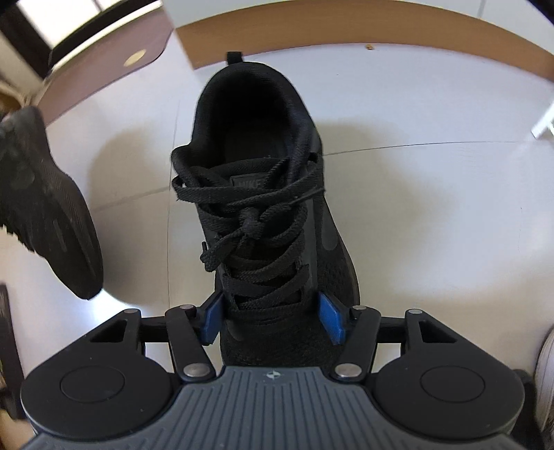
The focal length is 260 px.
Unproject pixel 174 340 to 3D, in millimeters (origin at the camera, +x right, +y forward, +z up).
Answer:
(-30, 69, -32)

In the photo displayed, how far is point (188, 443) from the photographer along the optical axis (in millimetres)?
33

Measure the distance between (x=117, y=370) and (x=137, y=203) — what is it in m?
0.275

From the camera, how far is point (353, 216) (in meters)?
0.238

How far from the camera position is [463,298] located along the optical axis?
0.640ft

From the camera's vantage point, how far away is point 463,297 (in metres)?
0.196

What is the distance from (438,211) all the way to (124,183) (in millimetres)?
379

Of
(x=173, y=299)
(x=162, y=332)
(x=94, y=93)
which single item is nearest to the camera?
(x=162, y=332)

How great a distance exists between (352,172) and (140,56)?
544mm

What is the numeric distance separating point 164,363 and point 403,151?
32.6 centimetres

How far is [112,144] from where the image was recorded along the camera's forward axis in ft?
1.081

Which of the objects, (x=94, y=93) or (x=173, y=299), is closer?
(x=173, y=299)

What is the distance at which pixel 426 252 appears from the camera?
0.708ft

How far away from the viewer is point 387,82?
288 millimetres

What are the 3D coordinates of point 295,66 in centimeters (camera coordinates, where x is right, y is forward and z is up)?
(3.1, 31.8, 24.5)

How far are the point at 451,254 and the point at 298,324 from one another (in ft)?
0.594

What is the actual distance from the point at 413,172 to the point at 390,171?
2.7 centimetres

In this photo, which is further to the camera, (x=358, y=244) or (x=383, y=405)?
(x=358, y=244)

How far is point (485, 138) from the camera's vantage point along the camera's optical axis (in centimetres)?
24.2

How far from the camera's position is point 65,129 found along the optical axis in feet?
1.273

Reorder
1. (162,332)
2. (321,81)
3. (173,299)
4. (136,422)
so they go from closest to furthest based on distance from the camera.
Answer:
(136,422) → (162,332) → (173,299) → (321,81)

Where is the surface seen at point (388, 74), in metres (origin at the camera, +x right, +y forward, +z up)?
(0.165, 0.293, 0.233)

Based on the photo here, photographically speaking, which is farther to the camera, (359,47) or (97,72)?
(97,72)
